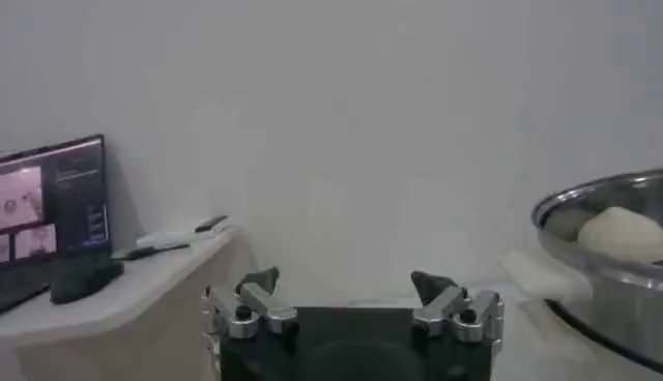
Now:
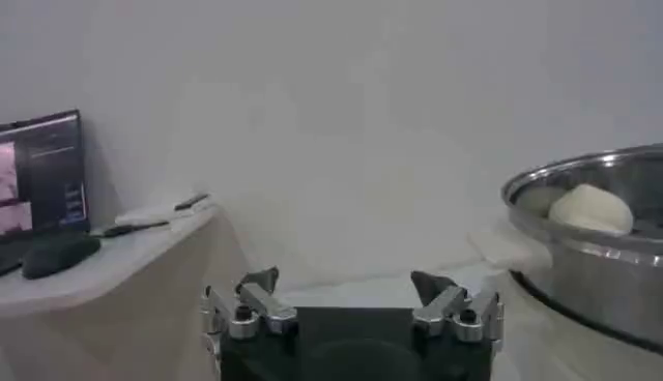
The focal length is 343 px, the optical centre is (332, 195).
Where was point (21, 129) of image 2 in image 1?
[47, 154]
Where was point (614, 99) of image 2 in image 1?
[638, 116]
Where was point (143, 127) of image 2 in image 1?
[164, 151]
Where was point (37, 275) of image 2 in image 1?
[64, 301]
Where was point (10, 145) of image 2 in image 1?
[37, 169]
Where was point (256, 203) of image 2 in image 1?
[274, 224]
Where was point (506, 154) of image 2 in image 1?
[526, 173]
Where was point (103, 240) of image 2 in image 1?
[125, 263]
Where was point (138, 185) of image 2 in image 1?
[158, 207]
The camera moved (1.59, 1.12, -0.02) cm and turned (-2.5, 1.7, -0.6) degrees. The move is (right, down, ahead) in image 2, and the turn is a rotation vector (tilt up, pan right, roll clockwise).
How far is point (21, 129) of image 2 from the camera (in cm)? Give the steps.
Same point in image 1: (47, 154)
Lens distortion: small
With the camera's turn undone = (47, 154) rotated by (2.5, -1.7, 0.6) degrees = (28, 134)
Parallax in x = 28 - 21 = 7 px, too small to triangulate
Depth ~ 70.8 cm
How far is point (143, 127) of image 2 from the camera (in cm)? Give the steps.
Same point in image 1: (164, 151)
Lens distortion: small
With the camera's turn undone = (164, 151) rotated by (2.5, -1.7, 0.6) degrees = (151, 133)
Parallax in x = 151 - 143 = 8 px, too small to triangulate
Depth ~ 70.2 cm
